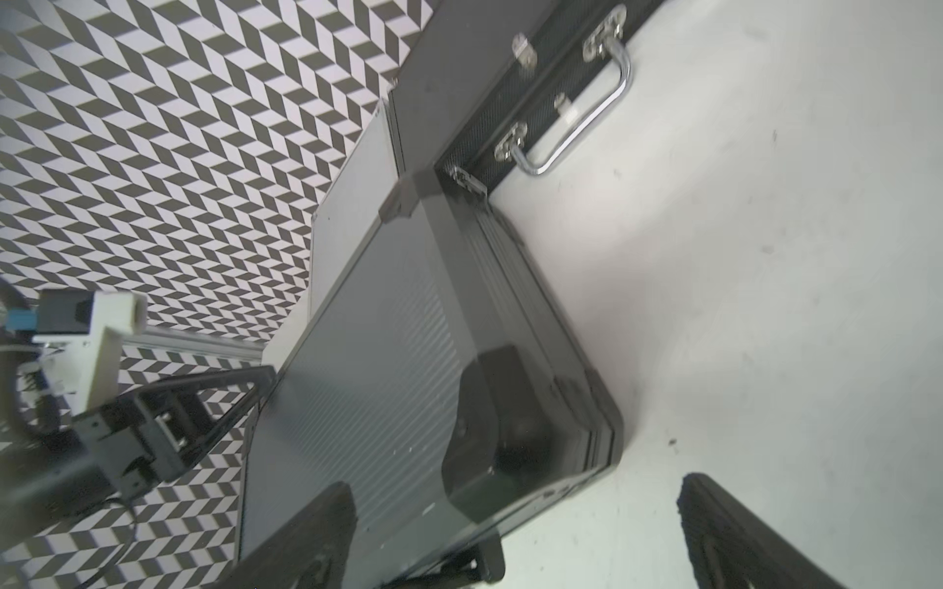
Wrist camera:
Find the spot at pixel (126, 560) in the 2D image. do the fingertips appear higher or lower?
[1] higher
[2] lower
1

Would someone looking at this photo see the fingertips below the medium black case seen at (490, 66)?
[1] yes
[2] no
1

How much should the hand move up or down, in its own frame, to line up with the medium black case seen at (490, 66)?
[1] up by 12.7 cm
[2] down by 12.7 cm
1

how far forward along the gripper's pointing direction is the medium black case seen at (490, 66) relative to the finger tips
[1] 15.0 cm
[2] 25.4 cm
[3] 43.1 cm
2

